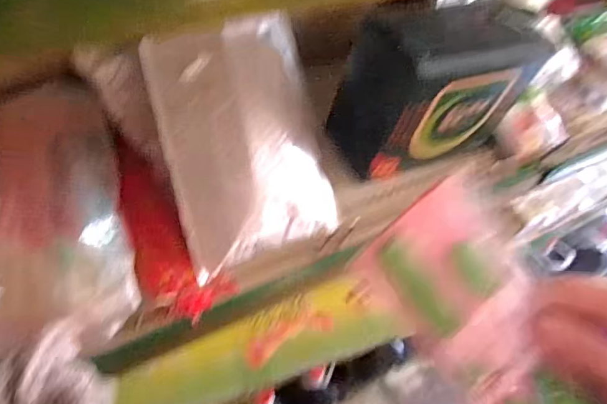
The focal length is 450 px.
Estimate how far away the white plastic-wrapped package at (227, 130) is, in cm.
47.6
